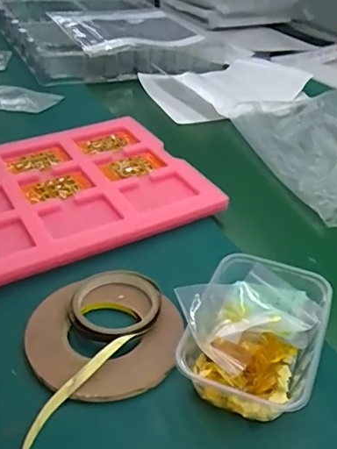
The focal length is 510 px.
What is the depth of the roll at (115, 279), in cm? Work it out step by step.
Opposite edges: (69, 306), (160, 306)
Real size ≈ 9.5 cm
Apparent size = 160 - 69 = 91 px
Depth = focal length × real size / apparent size = 510 × 9.5 / 91 = 53.2 cm
